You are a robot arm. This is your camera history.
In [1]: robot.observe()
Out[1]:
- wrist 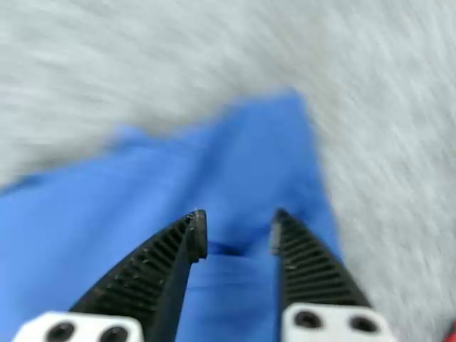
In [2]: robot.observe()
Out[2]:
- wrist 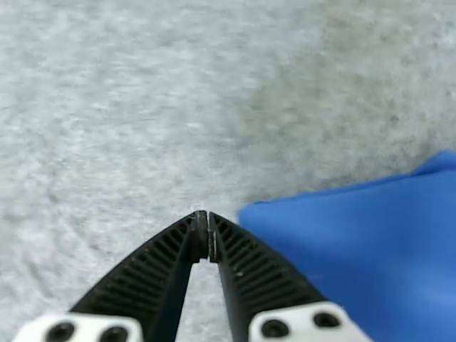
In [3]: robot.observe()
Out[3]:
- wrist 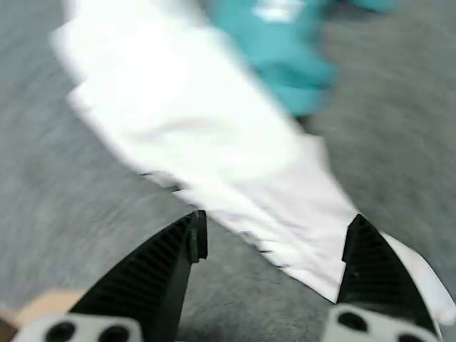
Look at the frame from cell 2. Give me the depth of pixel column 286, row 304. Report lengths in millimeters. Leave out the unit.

81

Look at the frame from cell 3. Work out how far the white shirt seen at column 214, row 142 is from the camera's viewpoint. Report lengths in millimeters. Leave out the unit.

245

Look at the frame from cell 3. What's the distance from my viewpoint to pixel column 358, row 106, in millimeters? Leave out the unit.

250

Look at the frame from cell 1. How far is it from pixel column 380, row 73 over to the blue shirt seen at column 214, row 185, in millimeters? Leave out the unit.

125

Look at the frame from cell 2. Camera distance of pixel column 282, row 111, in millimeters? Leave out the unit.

153

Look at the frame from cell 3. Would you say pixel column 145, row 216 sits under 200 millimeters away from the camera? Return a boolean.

False

